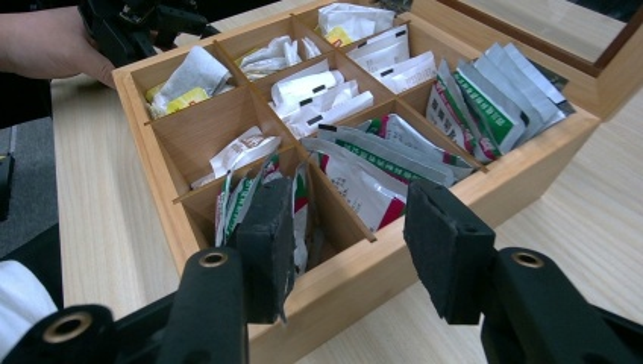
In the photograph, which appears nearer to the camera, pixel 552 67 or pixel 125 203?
pixel 552 67

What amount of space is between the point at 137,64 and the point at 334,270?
22.1 centimetres

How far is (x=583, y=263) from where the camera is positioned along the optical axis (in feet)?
0.680

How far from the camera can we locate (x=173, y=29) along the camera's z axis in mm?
330

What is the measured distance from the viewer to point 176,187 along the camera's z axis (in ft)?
0.586

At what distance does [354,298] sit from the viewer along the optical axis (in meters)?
0.158

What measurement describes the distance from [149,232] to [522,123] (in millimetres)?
250

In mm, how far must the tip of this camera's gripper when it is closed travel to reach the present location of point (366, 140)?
68

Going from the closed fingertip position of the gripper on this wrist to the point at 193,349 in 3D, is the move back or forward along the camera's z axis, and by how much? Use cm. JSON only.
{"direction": "back", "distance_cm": 6.5}

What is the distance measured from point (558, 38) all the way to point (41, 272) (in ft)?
1.865

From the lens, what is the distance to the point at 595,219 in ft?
0.742

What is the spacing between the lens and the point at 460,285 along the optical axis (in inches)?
2.88

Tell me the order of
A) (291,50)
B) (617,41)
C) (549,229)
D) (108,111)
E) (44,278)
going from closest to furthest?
(617,41) < (549,229) < (291,50) < (44,278) < (108,111)

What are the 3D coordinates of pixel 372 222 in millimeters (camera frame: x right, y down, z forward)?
(27, 22, 176)

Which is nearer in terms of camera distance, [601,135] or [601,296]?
[601,296]

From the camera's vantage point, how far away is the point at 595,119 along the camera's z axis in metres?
0.182

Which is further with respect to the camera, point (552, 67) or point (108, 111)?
point (108, 111)

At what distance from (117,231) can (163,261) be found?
49 millimetres

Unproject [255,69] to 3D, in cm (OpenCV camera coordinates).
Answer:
(-5.2, -9.0, 26.4)

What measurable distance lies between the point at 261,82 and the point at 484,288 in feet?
0.646

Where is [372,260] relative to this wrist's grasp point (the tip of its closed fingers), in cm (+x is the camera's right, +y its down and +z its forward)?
(1.3, 2.7, 2.7)

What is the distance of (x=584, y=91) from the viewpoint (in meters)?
0.187

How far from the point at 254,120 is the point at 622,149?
0.961ft

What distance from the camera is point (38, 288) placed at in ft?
0.880

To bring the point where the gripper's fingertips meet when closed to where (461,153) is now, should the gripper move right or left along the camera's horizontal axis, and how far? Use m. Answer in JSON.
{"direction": "right", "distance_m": 0.065}

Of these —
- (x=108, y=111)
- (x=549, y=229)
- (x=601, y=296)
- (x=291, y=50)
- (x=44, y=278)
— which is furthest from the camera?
(x=108, y=111)

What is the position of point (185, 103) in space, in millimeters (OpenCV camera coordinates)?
(-97, -56, 237)
